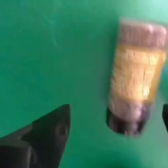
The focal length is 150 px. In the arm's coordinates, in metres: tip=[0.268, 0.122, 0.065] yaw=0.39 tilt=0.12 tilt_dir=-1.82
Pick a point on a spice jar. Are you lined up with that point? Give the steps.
Spice jar: pixel (137, 76)
Where the gripper would land: (119, 92)
Error right in the picture ≈ 0.014 m
Error up in the picture ≈ 0.016 m
Picture right, in the arm's axes = (cos(yaw), sin(yaw)) = (cos(0.39), sin(0.39)) = (0.925, 0.380)
Picture up, in the arm's axes = (-sin(yaw), cos(yaw)) = (-0.380, 0.925)
Move = error right * picture right + error up * picture up = 0.014 * (0.925, 0.380) + 0.016 * (-0.380, 0.925) = (0.007, 0.020) m
Goal = tip + move = (0.268, 0.122) + (0.007, 0.020) = (0.275, 0.142) m
Distance to move = sqrt(0.007^2 + 0.020^2) = 0.021 m
Lined up (within 0.02 m)? 0.021 >= 0.02, so no
